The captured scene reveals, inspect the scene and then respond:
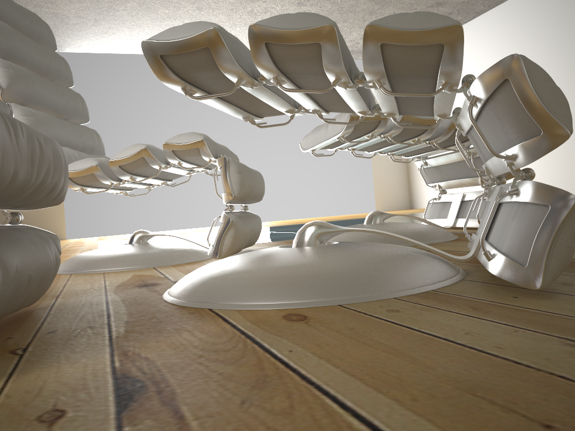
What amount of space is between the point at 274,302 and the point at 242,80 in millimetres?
355

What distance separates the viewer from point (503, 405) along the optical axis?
13.0 inches

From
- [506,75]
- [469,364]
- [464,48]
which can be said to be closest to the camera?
[469,364]

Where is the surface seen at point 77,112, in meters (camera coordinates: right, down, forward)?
(-0.79, -0.39, 1.94)

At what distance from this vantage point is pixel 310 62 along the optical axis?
741mm

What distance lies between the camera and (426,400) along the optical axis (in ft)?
1.14

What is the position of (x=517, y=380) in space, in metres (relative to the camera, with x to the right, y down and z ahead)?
(0.16, 0.12, 0.37)

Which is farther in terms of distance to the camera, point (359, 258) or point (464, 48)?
point (464, 48)

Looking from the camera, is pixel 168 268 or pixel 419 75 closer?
pixel 419 75

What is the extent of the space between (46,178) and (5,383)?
367 millimetres

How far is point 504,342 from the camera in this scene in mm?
467

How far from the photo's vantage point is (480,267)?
961mm

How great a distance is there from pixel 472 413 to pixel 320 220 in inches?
223

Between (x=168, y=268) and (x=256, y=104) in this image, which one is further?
(x=168, y=268)

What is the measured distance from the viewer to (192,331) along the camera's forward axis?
617mm

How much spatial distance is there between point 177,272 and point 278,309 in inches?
26.6

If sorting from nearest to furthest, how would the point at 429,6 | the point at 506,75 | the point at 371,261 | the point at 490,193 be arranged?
the point at 506,75 < the point at 371,261 < the point at 490,193 < the point at 429,6

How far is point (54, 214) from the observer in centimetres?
665

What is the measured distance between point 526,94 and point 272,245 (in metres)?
1.54

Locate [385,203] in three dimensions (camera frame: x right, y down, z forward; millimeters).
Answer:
(1573, -199, 8335)

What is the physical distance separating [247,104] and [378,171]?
7440 millimetres

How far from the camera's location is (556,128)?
0.61 m

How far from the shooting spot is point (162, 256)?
157 centimetres
